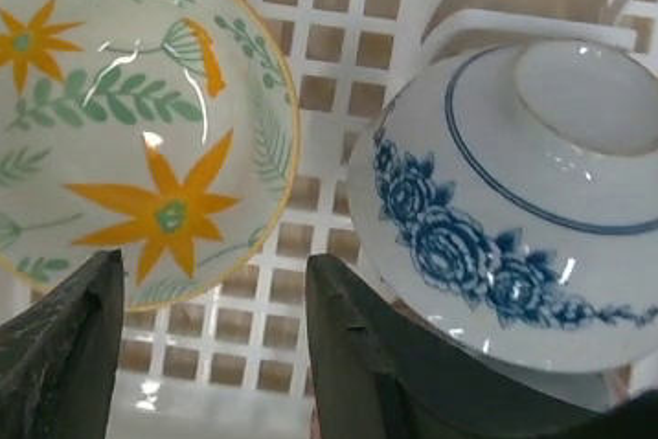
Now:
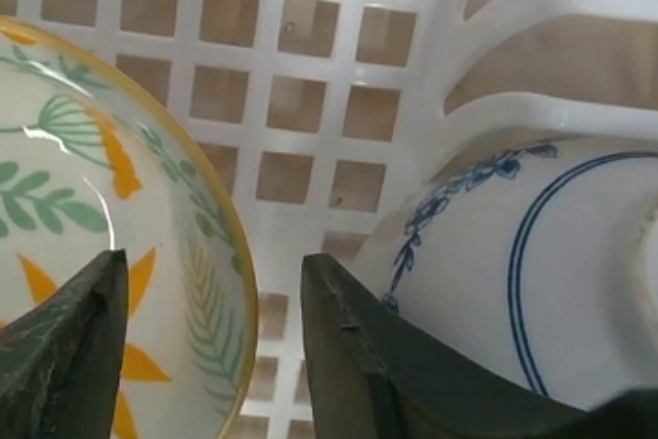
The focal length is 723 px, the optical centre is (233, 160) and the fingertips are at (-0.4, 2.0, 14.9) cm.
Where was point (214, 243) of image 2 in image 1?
[274, 90]
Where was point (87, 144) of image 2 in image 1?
[191, 59]
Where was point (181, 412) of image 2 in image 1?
[249, 211]
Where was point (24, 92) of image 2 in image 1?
[155, 23]
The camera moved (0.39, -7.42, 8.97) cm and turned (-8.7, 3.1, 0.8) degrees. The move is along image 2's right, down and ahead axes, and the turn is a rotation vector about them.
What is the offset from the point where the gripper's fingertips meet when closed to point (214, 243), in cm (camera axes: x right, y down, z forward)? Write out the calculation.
Match in image 1: (274, 90)
Lens distortion: small
Corrected for the turn = (274, 90) rotated by (8.7, -3.1, -0.8) degrees = (234, -23)
Disparity in y = -23 - 243 = -266 px
Pixels from centre = -23 - 160 = -183 px
Depth = (focal length × move down - pixels from centre × move ahead) / disparity = (723 × (-7.42) - (-183) × 8.97) / (-266) = (-5364.66 - (-1641.51)) / (-266) = -3723.15 / (-266) = 14.0 cm
Right of the camera = (x - centre x) × depth / focal length = (214 - 233) × 14.0 / 723 = -0.4 cm
Down from the camera = (y - centre y) × depth / focal length = (243 - 160) × 14.0 / 723 = 1.6 cm
From the fingertips = (right, down, depth) - fingertips = (-0.4, 1.6, 14.0) - (-0.4, 2.0, 14.9) = (0.0, -0.4, -0.9) cm
If I closed now, would that point be between the fingertips? yes
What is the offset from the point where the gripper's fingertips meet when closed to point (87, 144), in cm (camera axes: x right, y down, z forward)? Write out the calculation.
Match in image 1: (191, 59)
Lens distortion: small
Corrected for the turn = (191, 59) rotated by (8.7, -3.1, -0.8) degrees = (147, -56)
Disparity in y = -56 - 144 = -200 px
Pixels from centre = -56 - 160 = -216 px
Depth = (focal length × move down - pixels from centre × move ahead) / disparity = (723 × (-7.42) - (-216) × 8.97) / (-200) = (-5364.66 - (-1937.52)) / (-200) = -3427.14 / (-200) = 17.1 cm
Right of the camera = (x - centre x) × depth / focal length = (87 - 233) × 17.1 / 723 = -3.5 cm
Down from the camera = (y - centre y) × depth / focal length = (144 - 160) × 17.1 / 723 = -0.4 cm
From the fingertips = (right, down, depth) - fingertips = (-3.5, -0.4, 17.1) - (-0.4, 2.0, 14.9) = (-3.1, -2.4, 2.2) cm
If I closed now, would that point be between the fingertips? no
